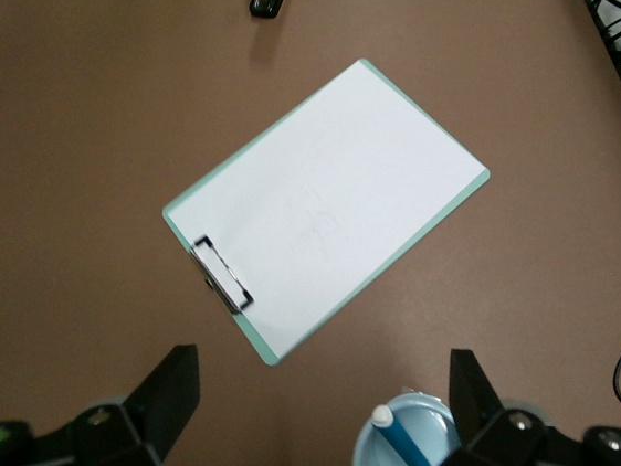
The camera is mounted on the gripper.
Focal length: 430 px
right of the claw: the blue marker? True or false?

True

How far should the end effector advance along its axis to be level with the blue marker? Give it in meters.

0.115 m

